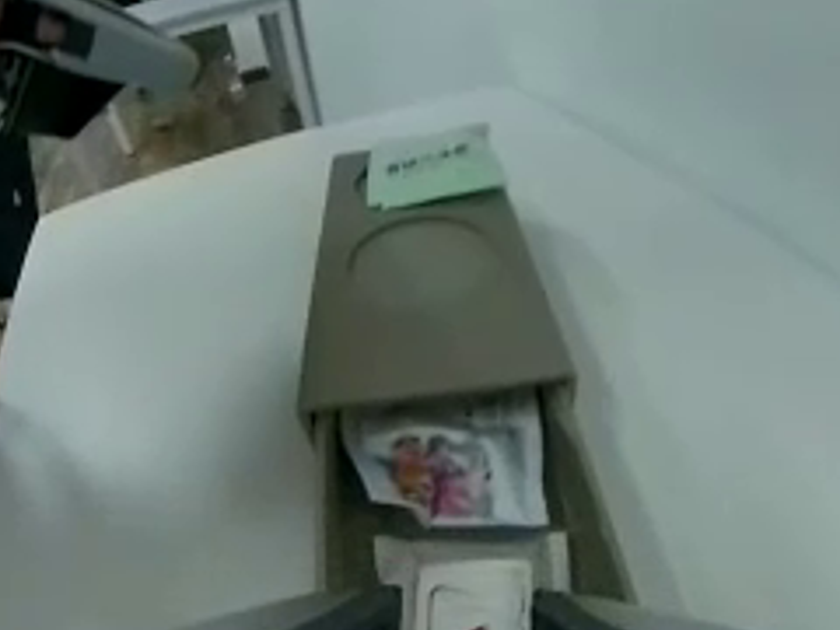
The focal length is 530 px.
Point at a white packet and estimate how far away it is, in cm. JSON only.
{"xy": [449, 596], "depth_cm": 19.7}
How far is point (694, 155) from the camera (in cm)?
44.2
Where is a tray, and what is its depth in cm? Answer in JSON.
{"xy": [425, 285], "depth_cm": 26.3}
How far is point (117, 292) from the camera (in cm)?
38.4
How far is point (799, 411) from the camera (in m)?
0.275
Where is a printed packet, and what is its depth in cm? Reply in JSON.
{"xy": [449, 467], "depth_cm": 23.2}
